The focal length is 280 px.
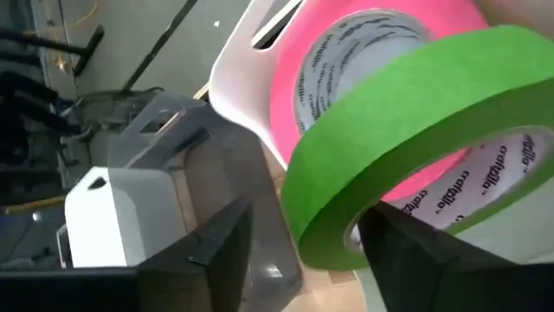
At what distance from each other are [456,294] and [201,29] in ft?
6.259

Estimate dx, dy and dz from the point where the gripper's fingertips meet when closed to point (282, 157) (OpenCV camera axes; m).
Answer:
(-0.010, -0.018, 0.074)

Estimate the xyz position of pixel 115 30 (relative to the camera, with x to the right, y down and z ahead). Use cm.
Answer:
(-144.3, -108.9, 240.7)

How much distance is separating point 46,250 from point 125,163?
3.665 meters

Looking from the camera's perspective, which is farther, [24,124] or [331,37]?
[24,124]

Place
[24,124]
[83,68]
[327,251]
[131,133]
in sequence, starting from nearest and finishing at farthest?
[327,251]
[131,133]
[24,124]
[83,68]

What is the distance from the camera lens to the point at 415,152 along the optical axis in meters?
0.076

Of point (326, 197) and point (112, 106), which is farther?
point (112, 106)

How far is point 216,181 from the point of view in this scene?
30.6 centimetres

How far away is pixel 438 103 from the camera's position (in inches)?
2.81

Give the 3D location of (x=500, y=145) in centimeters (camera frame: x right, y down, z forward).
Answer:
(9.5, -0.5, 12.1)

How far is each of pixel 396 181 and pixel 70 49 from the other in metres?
3.544

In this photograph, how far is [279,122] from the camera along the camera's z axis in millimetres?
186

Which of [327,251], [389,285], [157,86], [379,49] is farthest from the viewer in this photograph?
[157,86]

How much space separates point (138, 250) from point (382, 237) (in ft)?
0.904

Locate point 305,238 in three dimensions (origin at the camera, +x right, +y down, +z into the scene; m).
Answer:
(0.008, 0.027, 0.094)

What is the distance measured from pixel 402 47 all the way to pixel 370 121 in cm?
9.7

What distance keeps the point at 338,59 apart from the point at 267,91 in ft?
0.173

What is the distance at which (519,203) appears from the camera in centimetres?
13.0

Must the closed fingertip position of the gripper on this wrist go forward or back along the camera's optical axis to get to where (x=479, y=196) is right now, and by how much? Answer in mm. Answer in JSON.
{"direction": "forward", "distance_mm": 22}

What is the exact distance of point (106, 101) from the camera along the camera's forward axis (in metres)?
1.481

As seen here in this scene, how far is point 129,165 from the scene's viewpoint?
306mm

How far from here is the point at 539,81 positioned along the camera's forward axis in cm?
6.8

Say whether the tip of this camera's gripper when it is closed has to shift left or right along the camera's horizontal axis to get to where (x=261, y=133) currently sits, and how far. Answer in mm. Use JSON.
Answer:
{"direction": "left", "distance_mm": 25}

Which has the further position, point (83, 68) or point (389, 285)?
point (83, 68)

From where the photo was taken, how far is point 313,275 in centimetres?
23.8

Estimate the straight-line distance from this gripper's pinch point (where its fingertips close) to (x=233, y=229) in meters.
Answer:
0.041
